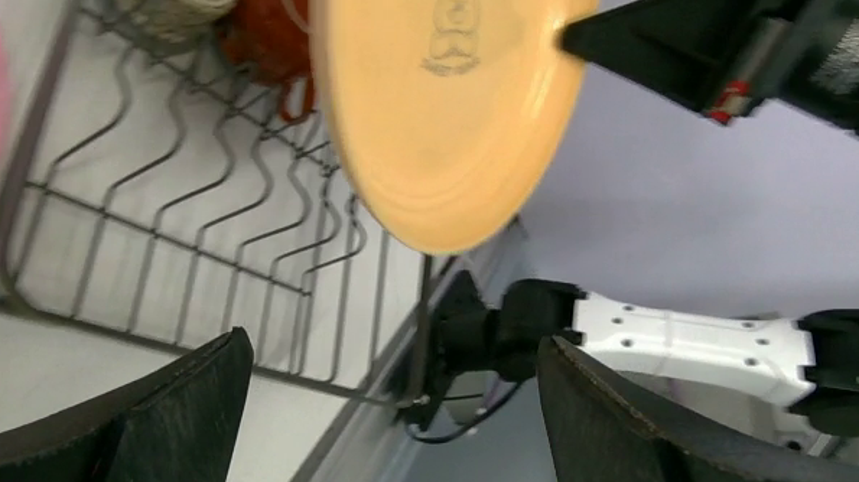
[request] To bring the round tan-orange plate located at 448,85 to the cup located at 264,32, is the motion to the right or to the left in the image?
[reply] left
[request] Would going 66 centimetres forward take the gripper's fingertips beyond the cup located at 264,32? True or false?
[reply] true
